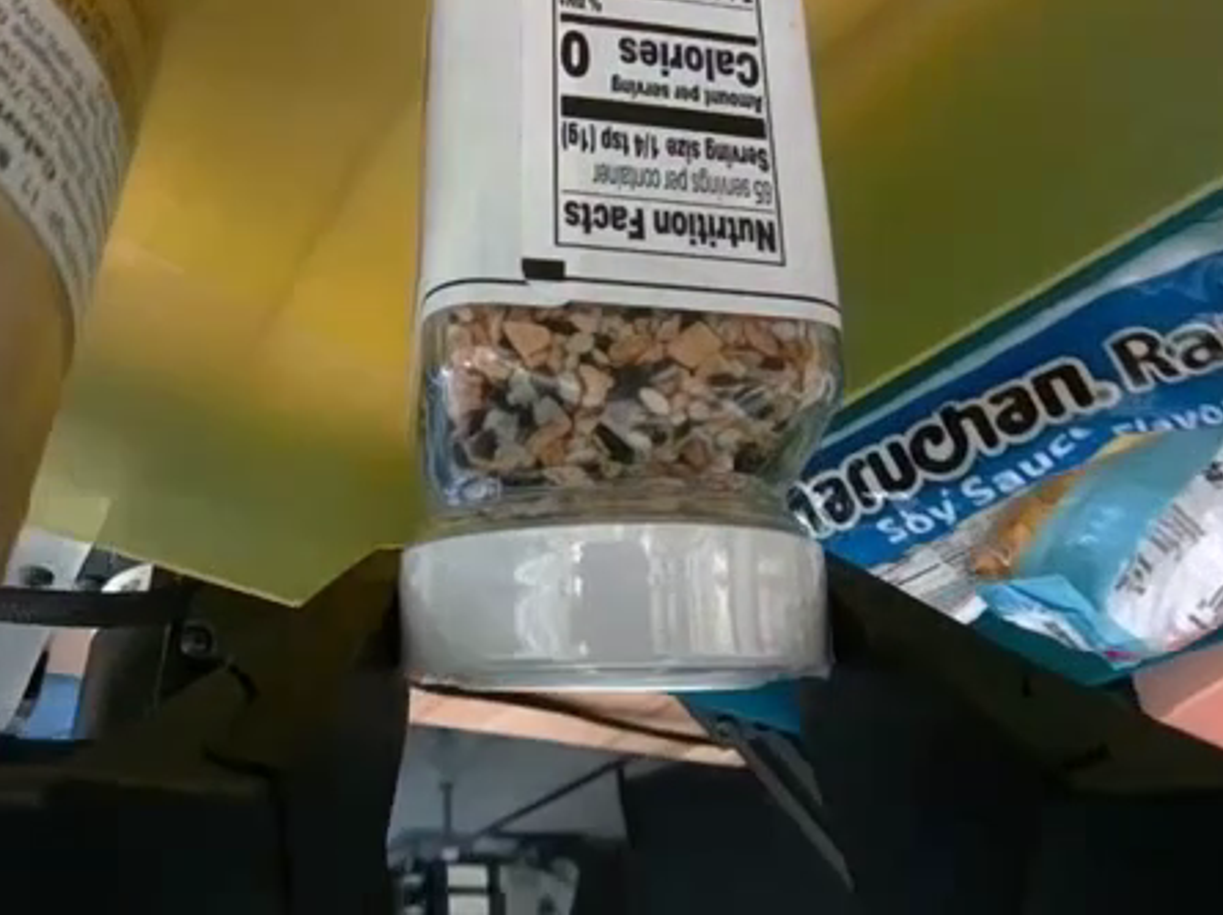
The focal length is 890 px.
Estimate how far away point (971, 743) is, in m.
0.069
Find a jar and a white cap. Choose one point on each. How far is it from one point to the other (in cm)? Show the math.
Jar: pixel (627, 295), depth ≈ 8.6 cm
White cap: pixel (674, 608), depth ≈ 8.0 cm
Offset in the image plane ≈ 2.9 cm
Depth offset = 8.6 - 8.0 = 0.6 cm
Total distance = sqrt(offset in the image plane^2 + depth offset^2) = sqrt(2.9^2 + 0.6^2) = 3.0 cm
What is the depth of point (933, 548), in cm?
14.8
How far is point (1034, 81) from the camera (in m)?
0.142
